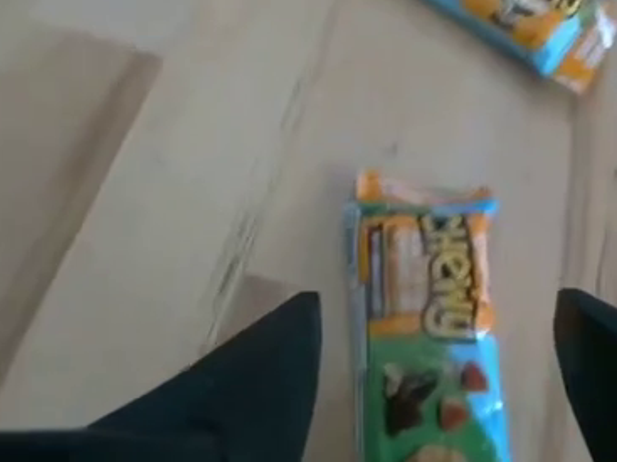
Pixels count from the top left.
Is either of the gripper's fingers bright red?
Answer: No, they're dark
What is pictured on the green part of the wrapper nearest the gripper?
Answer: Nuts and chocolate-like chunks
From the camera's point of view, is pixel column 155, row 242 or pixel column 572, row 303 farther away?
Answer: pixel column 155, row 242
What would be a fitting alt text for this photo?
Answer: A robot gripper's dark fingers reach toward a colorful wrapped snack bar on a pale wooden surface, with another wrapper in the corner.
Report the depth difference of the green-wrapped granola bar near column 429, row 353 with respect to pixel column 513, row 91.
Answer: around -0.041 m
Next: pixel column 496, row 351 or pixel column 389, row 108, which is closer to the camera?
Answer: pixel column 496, row 351
